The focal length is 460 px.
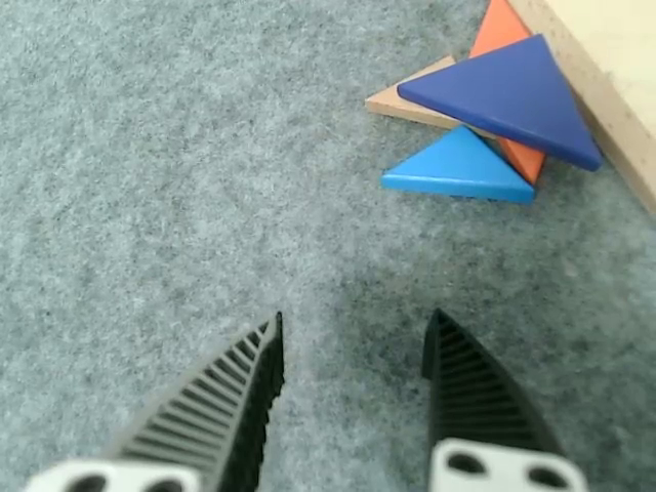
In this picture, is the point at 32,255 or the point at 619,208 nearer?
the point at 619,208

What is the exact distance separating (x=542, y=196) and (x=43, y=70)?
0.732ft

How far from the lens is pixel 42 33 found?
228 mm

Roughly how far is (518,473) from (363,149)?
0.11 meters

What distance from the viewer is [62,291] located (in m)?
0.18

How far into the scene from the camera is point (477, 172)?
5.40 inches

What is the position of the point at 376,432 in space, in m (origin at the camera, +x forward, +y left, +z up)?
(0.136, -0.017, -0.056)

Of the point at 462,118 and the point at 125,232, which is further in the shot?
the point at 125,232

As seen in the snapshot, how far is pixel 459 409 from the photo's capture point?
96mm

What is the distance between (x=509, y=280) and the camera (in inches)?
5.34

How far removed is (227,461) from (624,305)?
111 mm

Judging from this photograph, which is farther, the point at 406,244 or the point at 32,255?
the point at 32,255

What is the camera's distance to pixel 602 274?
12.9 centimetres

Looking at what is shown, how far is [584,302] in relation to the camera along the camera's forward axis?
129 millimetres

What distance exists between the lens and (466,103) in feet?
0.45

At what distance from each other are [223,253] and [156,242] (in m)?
0.03

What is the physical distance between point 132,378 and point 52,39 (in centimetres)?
16.9

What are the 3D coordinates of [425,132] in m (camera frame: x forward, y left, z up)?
(0.157, -0.036, 0.036)

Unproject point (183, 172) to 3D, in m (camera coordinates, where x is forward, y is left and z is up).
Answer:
(0.182, 0.052, 0.027)

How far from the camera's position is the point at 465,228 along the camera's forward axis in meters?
0.14

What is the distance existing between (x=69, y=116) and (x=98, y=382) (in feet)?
0.39
